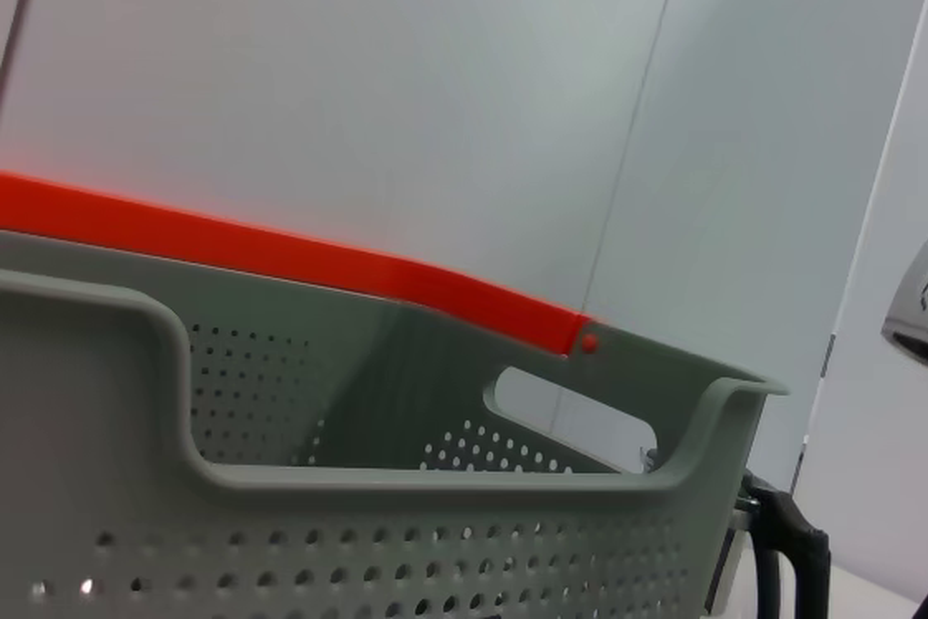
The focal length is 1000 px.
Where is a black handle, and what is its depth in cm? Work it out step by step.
Pixel: (781, 528)
Endpoints: (755, 549), (827, 540)
Apparent size = sqrt((827 - 755)^2 + (549 - 540)^2) = 73 px
Physical size ≈ 4.1 cm
Distance = focal length * physical size / apparent size = 1000 * 4.1 / 73 = 56.2 cm
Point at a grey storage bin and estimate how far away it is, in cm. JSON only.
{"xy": [234, 446], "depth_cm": 50.9}
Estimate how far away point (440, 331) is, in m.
0.550
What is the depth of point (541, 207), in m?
0.652
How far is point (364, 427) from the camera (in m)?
0.545
